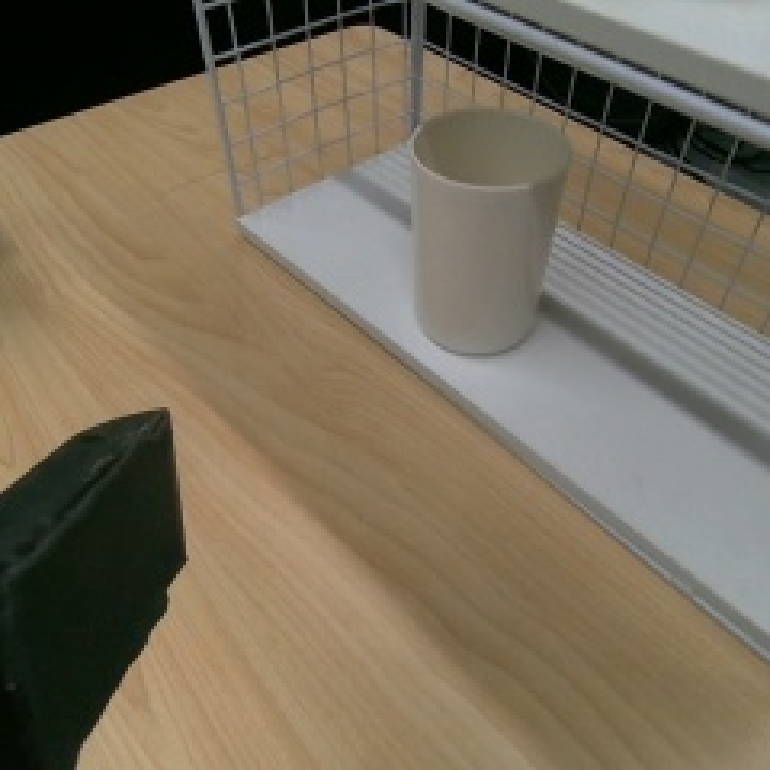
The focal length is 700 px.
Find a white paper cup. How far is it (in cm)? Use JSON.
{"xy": [486, 152], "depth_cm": 34.3}
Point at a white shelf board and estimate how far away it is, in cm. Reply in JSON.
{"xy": [646, 402], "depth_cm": 34.3}
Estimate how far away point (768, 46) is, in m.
0.182
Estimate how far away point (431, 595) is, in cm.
28.9
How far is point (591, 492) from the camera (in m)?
0.307
